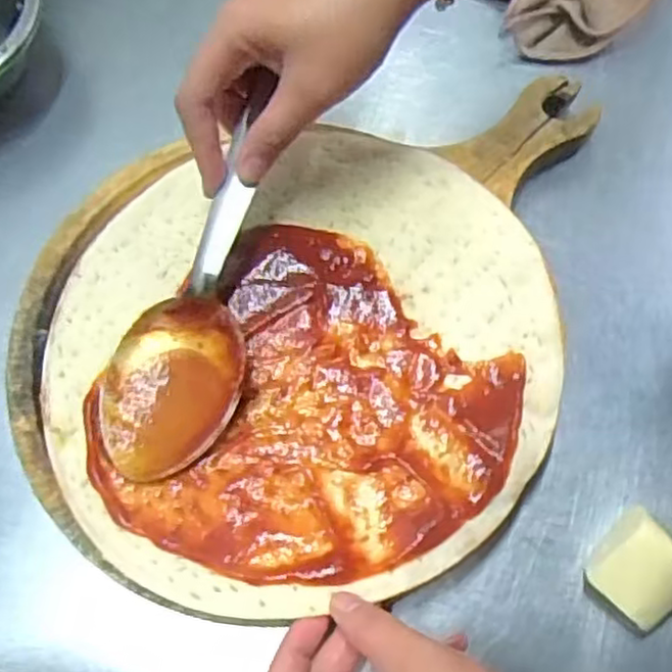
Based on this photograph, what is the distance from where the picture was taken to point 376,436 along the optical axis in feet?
1.122

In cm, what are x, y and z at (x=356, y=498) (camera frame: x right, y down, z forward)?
(1.0, 7.6, 32.8)

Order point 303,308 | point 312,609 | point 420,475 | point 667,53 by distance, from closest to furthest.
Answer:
1. point 312,609
2. point 420,475
3. point 303,308
4. point 667,53

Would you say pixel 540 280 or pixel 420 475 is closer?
pixel 420 475

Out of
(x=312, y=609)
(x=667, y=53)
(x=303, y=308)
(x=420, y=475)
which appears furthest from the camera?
(x=667, y=53)

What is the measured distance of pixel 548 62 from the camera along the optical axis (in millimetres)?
461

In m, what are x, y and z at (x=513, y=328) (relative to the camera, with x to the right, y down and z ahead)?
(0.090, -0.003, 0.365)

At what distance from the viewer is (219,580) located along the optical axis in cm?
30.9

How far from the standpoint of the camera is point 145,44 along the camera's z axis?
1.709ft

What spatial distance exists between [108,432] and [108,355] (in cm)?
4.2

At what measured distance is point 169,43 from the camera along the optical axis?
0.523m

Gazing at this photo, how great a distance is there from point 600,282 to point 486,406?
115mm

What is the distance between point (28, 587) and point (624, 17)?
47.4 cm

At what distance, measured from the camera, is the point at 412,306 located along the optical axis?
36.8cm

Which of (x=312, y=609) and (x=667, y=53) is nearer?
(x=312, y=609)

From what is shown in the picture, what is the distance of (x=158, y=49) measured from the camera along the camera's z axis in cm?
52.2

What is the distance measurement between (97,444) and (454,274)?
19.9cm

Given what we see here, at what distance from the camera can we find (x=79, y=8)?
1.664 feet

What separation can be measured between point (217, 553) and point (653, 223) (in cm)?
30.8

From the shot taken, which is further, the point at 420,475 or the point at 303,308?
the point at 303,308

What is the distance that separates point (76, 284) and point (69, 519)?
0.124 metres

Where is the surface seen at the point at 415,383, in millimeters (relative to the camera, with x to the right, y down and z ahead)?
(39, 24, 352)

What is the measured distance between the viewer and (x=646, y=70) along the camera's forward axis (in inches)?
18.40
